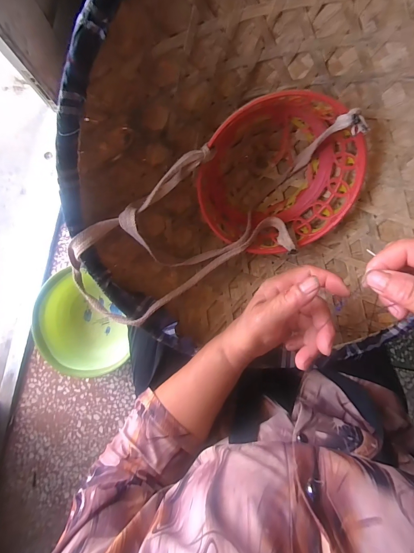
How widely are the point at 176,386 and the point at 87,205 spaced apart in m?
0.22

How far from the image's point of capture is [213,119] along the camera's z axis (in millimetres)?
312

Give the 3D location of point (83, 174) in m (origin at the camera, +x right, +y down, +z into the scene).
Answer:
(-0.111, -0.092, 0.252)

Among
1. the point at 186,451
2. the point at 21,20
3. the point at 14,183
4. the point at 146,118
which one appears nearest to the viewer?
the point at 146,118

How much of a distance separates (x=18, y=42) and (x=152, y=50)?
0.57 metres

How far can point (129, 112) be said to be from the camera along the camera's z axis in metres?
0.25

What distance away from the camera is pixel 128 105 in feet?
0.81

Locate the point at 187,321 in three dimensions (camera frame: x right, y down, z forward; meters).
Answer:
(-0.025, 0.055, 0.367)

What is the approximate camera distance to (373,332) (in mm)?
367

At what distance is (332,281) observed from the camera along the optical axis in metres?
0.29

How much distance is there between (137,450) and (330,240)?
1.115ft

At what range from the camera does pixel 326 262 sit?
390 mm

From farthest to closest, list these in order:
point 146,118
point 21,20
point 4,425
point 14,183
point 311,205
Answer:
point 14,183 → point 4,425 → point 21,20 → point 311,205 → point 146,118

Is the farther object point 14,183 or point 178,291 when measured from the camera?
point 14,183

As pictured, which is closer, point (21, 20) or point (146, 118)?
point (146, 118)

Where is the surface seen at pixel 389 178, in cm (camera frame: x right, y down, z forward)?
(20.5, -11.2, 33.3)

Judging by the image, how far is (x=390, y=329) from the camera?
0.36 m

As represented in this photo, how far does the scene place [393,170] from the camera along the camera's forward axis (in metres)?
0.33

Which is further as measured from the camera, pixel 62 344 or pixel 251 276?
pixel 62 344

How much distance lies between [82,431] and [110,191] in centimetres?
73.4

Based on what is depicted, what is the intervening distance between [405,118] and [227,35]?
196mm

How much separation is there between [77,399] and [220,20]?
0.85 metres

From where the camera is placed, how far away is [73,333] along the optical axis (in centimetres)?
79.3
